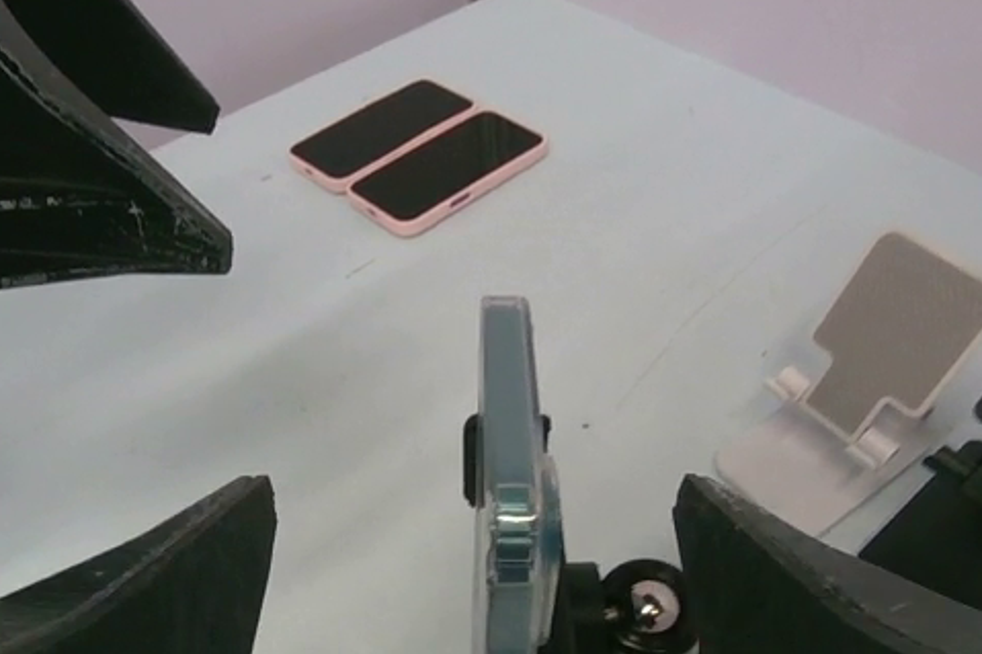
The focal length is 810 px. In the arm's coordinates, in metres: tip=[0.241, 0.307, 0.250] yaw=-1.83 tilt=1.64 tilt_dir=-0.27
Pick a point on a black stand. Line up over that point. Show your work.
Black stand: at (950, 542)
Where the gripper would land: (472, 495)
Gap right in the image ≈ 0.212 m
Gap up in the image ≈ 0.125 m (measured parallel to the ground, though from here the point appears below the landing spot)
Image right, in the arm's axes = (cos(yaw), sin(yaw)) = (cos(-1.83), sin(-1.83)) = (-0.256, -0.967)
Image up, in the arm's axes = (-sin(yaw), cos(yaw)) = (0.967, -0.256)
Move = gap right × image right + gap up × image up = 0.212 × (-0.256, -0.967) + 0.125 × (0.967, -0.256) = (0.067, -0.237) m
Goal = tip + move = (0.241, 0.307) + (0.067, -0.237) = (0.308, 0.070) m
Length of the move = √(0.067² + (-0.237)²) = 0.246 m
Lined up before the move (within 0.02 m)? 0.246 ≥ 0.02, so no
